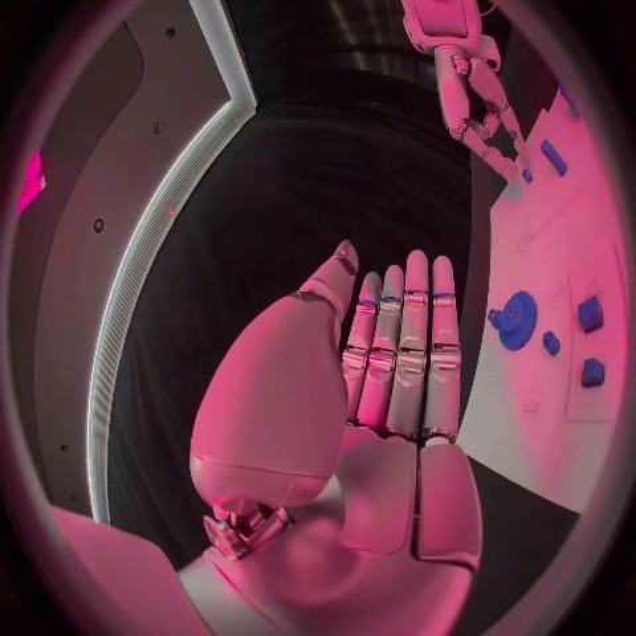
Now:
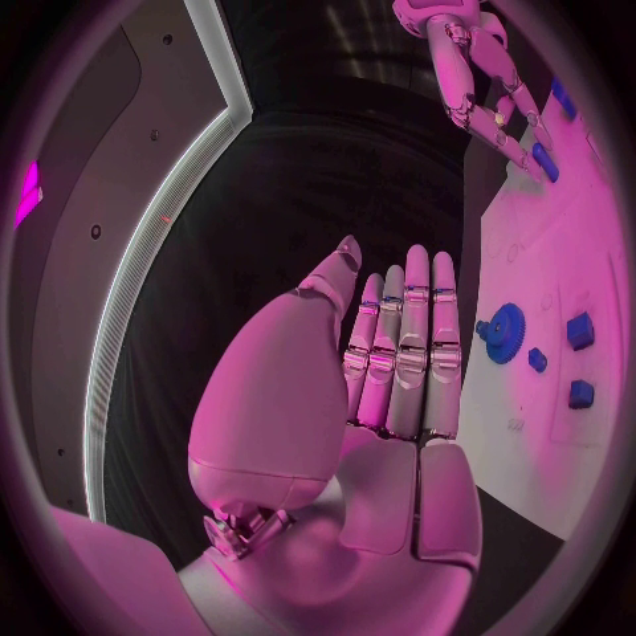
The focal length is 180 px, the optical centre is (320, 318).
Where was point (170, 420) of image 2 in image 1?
[174, 414]
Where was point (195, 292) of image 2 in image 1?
[199, 284]
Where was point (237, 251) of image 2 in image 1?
[242, 243]
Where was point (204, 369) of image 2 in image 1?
[209, 361]
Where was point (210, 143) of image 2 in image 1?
[212, 137]
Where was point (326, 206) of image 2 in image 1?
[332, 197]
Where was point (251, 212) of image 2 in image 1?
[255, 204]
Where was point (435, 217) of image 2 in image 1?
[441, 211]
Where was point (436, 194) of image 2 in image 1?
[442, 187]
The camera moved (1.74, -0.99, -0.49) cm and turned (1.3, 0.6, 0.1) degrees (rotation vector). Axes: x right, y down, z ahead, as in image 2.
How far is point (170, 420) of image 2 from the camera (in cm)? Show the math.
Match in image 1: (174, 414)
Lens distortion: too large to triangulate
Estimated depth ≈ 61.2 cm
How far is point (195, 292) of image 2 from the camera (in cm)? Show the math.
Match in image 1: (199, 284)
Lens distortion: too large to triangulate
Estimated depth ≈ 76.0 cm
